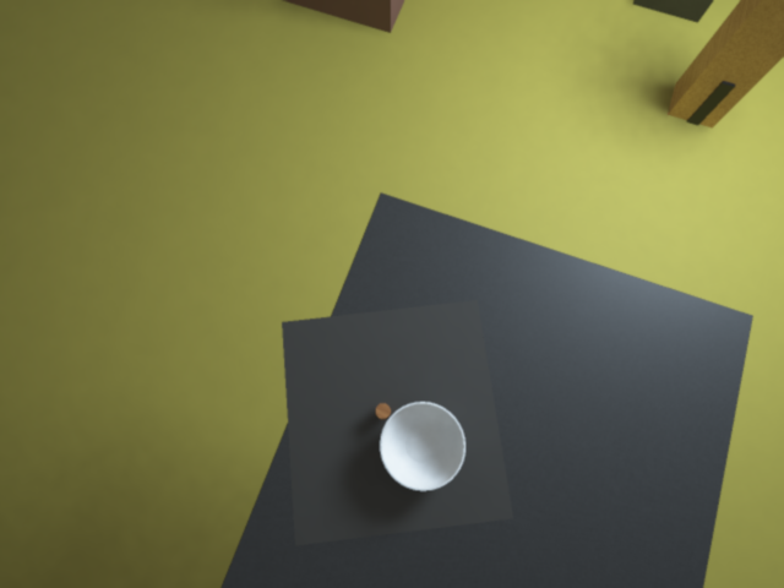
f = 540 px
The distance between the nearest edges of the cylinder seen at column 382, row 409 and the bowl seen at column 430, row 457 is 0.010 m.
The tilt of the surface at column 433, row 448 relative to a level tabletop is 2 deg.
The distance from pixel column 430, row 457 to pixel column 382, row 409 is 0.138 m.
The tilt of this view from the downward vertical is 16 deg.
